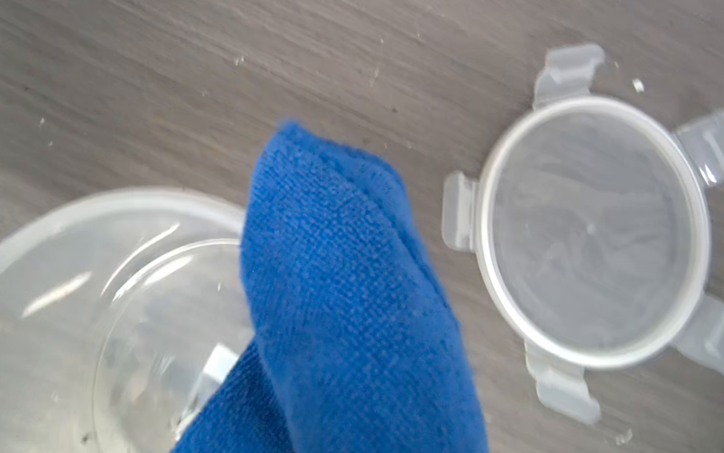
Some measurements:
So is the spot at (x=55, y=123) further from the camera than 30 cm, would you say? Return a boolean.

False

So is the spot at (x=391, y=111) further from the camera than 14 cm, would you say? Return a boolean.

True

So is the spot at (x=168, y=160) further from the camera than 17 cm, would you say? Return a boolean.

True

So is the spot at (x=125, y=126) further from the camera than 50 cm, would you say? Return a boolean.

False

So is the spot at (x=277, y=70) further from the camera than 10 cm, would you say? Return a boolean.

True

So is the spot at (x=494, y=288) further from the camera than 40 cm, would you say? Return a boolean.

False

